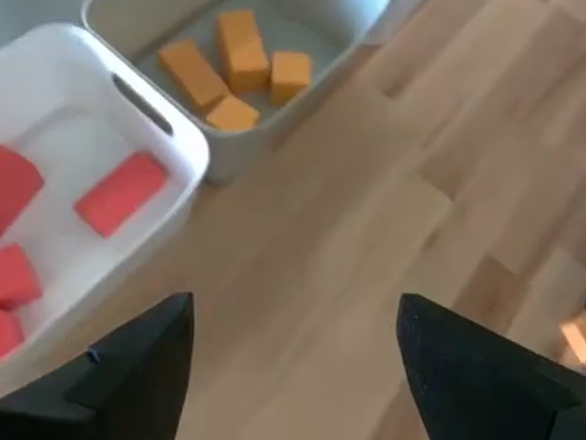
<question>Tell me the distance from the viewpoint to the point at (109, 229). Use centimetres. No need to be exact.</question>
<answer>31</answer>
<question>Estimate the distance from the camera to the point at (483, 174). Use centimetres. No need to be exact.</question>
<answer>41</answer>
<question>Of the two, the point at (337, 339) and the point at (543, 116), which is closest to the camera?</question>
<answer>point at (337, 339)</answer>
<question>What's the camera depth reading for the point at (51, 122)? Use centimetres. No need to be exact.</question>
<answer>33</answer>
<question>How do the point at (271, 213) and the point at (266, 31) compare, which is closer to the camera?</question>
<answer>point at (271, 213)</answer>
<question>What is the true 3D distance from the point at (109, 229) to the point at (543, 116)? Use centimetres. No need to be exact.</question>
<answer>39</answer>
